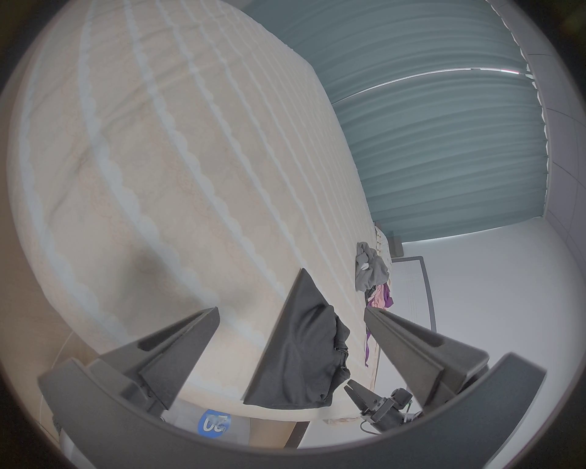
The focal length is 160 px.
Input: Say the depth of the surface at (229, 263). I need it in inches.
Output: 6.6
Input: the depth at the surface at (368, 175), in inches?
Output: 56.0
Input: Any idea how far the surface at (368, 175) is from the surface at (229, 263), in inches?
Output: 64.1
